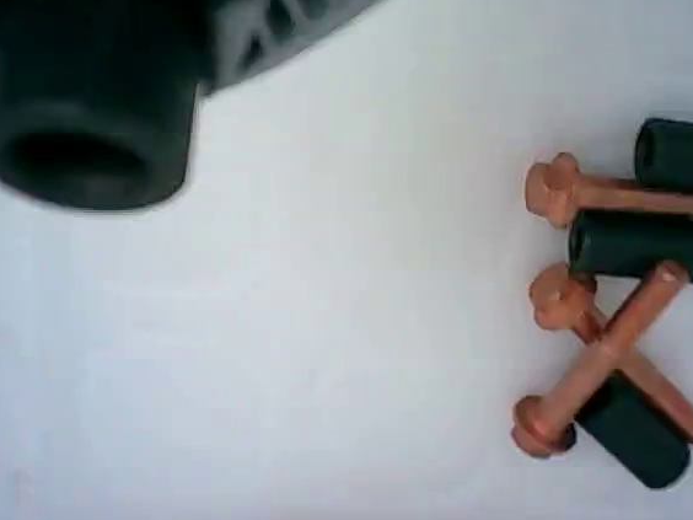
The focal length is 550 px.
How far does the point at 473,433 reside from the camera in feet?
0.92

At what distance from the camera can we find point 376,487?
0.919ft

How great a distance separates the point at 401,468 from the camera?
280 mm

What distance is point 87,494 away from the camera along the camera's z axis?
0.28 meters

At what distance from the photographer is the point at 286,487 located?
0.28 metres

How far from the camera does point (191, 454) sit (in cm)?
27.9

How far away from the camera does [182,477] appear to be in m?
0.28

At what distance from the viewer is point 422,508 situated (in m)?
0.28

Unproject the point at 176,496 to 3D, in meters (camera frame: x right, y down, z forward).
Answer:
(-0.084, 0.116, 0.278)
